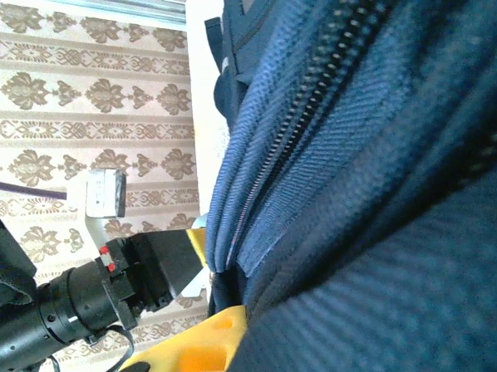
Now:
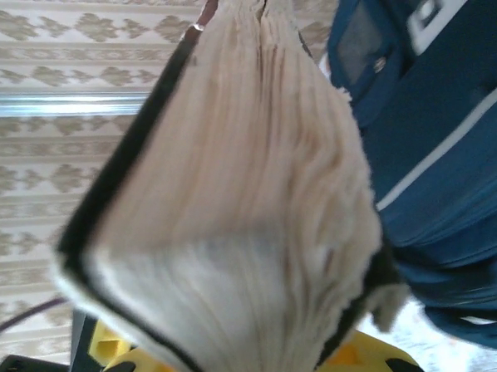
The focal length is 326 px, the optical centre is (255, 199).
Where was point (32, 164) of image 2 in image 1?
out of view
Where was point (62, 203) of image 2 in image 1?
out of view
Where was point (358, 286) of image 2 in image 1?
moved
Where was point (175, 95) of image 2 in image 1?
moved
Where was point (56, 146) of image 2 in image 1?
out of view
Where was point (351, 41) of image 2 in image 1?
out of view
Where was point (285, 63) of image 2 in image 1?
out of view
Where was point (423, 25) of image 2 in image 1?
out of view
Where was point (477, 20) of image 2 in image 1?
out of view
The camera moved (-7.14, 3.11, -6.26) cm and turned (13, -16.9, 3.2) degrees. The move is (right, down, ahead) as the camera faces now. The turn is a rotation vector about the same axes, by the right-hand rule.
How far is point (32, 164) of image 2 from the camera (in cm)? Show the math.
Match in image 1: out of view, so can't triangulate
Depth: about 72.3 cm
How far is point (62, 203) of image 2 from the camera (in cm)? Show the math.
Match in image 1: out of view, so can't triangulate
Depth: about 71.2 cm
